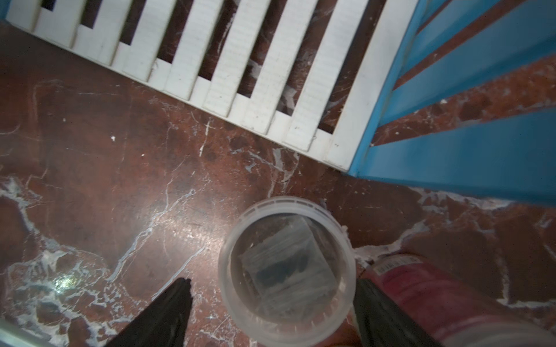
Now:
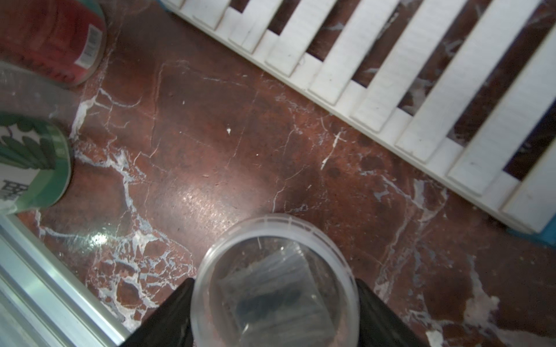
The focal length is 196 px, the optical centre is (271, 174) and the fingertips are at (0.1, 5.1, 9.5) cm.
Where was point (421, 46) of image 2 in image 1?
[243, 41]
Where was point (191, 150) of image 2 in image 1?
[82, 163]
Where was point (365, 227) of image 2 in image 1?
[244, 196]
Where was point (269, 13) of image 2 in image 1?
[117, 27]
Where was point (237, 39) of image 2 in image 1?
[92, 54]
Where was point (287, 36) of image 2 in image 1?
[136, 46]
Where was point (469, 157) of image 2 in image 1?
[293, 123]
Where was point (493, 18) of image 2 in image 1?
[289, 13]
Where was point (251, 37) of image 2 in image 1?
[105, 51]
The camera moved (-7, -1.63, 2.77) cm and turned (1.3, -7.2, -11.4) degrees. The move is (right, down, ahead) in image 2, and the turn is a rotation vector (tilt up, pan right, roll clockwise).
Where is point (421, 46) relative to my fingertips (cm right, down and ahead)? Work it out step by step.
Match in image 1: (243, 41)
Lens distortion: small
Without the rotation = (243, 41) rotated by (-1.3, 7.2, 11.4) degrees = (294, 47)
Shift in x = 294 - 421 = -127 px
Pixels from centre = 294 - 271 = 23 px
Depth = (focal length * move right - pixels from centre * move ahead) / shift = (196 * (-7) - 23 * 2.77) / (-127) = (-1372 - 63.71) / (-127) = -1435.71 / (-127) = 11.3 cm
Right of the camera ~ 8.7 cm
Down from the camera ~ -7.0 cm
Offset = (right, down, depth) - fingertips = (8.7, -7.0, 11.3) - (0.1, 5.1, 9.5) = (8.6, -12.1, 1.8) cm
Is that point where the fingertips would close? no
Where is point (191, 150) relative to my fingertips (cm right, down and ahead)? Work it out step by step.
Match in image 1: (82, 163)
Lens distortion: small
Without the rotation = (82, 163) rotated by (-1.3, 7.2, 11.4) degrees = (130, 137)
Shift in x = 130 - 191 = -61 px
Pixels from centre = 130 - 271 = -141 px
Depth = (focal length * move right - pixels from centre * move ahead) / shift = (196 * (-7) - (-141) * 2.77) / (-61) = (-1372 - (-390.57)) / (-61) = -981.43 / (-61) = 16.1 cm
Right of the camera ~ -6.5 cm
Down from the camera ~ -1.8 cm
Offset = (right, down, depth) - fingertips = (-6.5, -1.8, 16.1) - (0.1, 5.1, 9.5) = (-6.6, -6.9, 6.6) cm
Is that point where the fingertips would close? no
